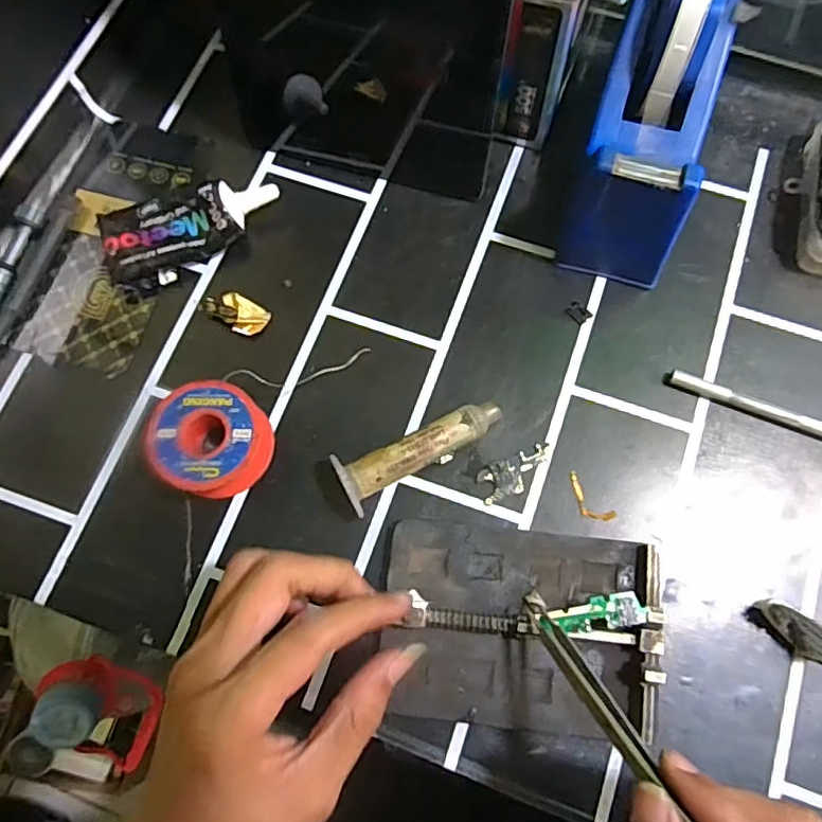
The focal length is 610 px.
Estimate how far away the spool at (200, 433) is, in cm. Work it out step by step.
Edge pixels: (141, 440), (275, 440)
Actual size ~ 6.7 cm
Size in the image = 275 - 141 = 134 px
Depth = focal length * actual size / size in the image = 610 * 6.7 / 134 = 30.5 cm
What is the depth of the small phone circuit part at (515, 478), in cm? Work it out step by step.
Edge pixels: (475, 481), (548, 452)
Actual size ~ 4.0 cm
Size in the image = sqrt((548 - 475)**2 + (481 - 452)**2) = 79 px
Depth = focal length * actual size / size in the image = 610 * 4.0 / 79 = 30.9 cm
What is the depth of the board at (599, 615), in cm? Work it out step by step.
Edge pixels: (553, 622), (649, 609)
Actual size ~ 4.3 cm
Size in the image = sqrt((649 - 553)**2 + (622 - 609)**2) = 97 px
Depth = focal length * actual size / size in the image = 610 * 4.3 / 97 = 27.0 cm
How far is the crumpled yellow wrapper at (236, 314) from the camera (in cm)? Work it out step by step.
Edge pixels: (208, 297), (263, 333)
Actual size ~ 3.6 cm
Size in the image = sqrt((263 - 208)**2 + (333 - 297)**2) = 66 px
Depth = focal length * actual size / size in the image = 610 * 3.6 / 66 = 33.3 cm
